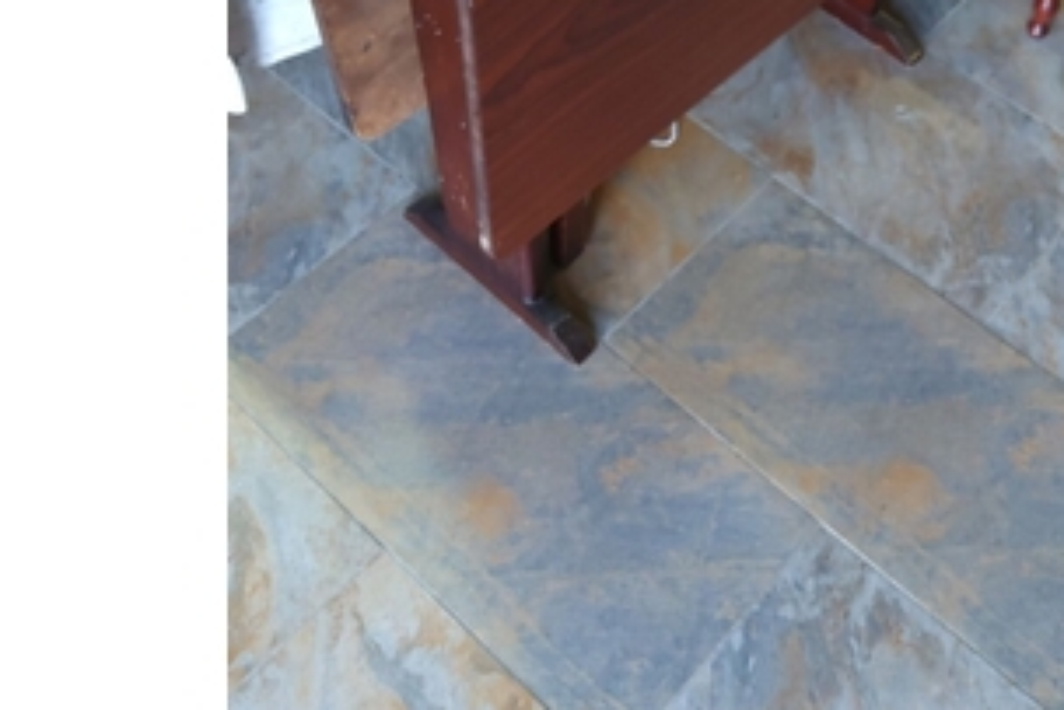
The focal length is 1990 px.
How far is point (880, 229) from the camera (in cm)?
219.0
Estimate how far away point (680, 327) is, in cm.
208.9
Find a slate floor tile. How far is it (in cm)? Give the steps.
Location: (519, 477)
Opposite edges: (288, 295), (715, 638)
Apparent size = √((715 − 288)² + (638 − 295)²) = 548 px
Actual size ≈ 54.1 cm
Depth = focal length × actual size ÷ apparent size = 1990 × 54.1 ÷ 548 = 196.5 cm
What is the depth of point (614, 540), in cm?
192.6
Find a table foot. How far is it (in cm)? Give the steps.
Location: (519, 274)
Opposite edges: (418, 201), (596, 337)
Apparent size = √((596 − 418)² + (337 − 201)²) = 224 px
Actual size ≈ 23.2 cm
Depth = focal length × actual size ÷ apparent size = 1990 × 23.2 ÷ 224 = 206.1 cm
